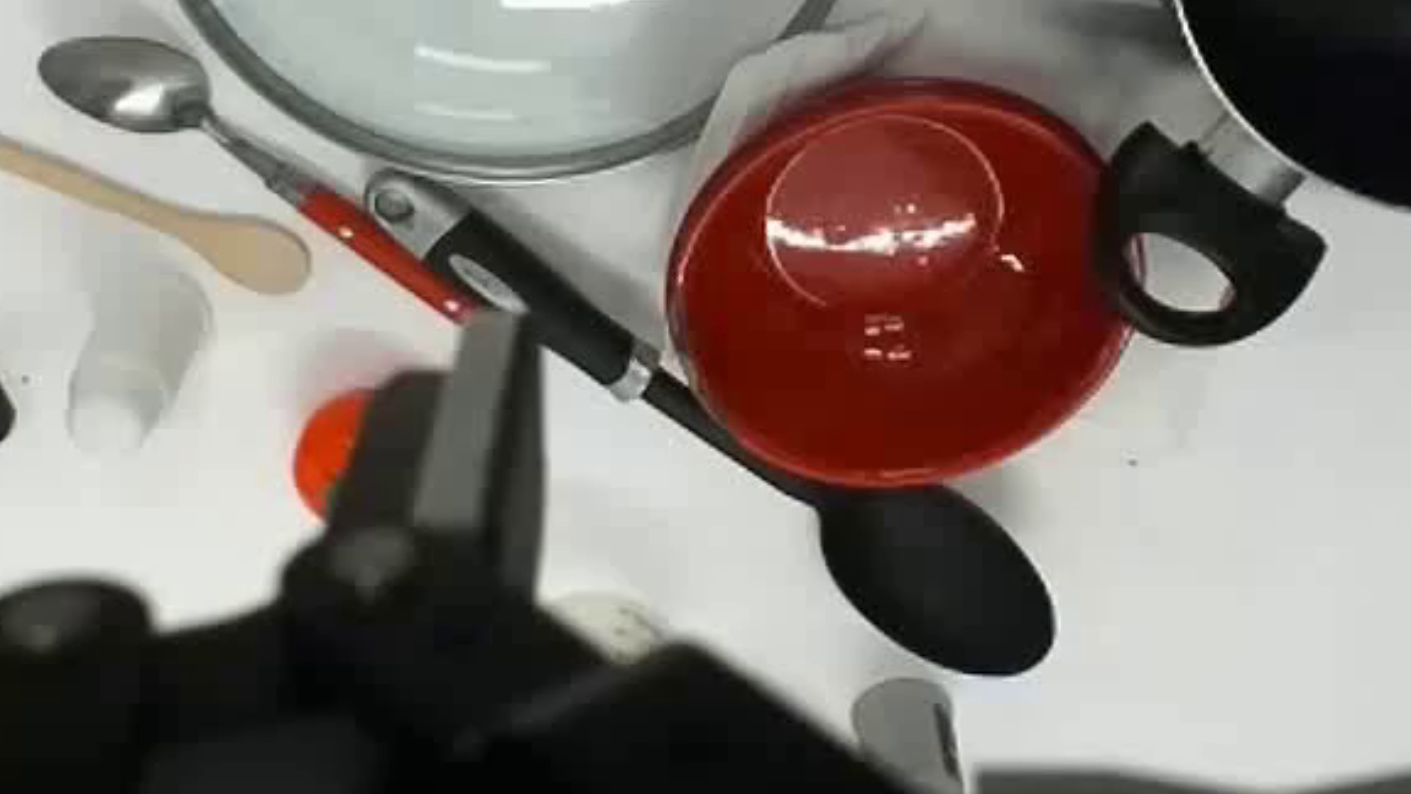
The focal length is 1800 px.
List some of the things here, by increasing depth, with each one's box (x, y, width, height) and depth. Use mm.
1. white napkin: [669, 12, 255, 228]; 641 mm
2. red bowl: [669, 81, 458, 407]; 684 mm
3. white plastic cup: [66, 260, 145, 203]; 697 mm
4. orange ball: [292, 390, 83, 132]; 717 mm
5. metal spoon: [39, 37, 1014, 639]; 760 mm
6. black serving spoon: [365, 172, 691, 504]; 760 mm

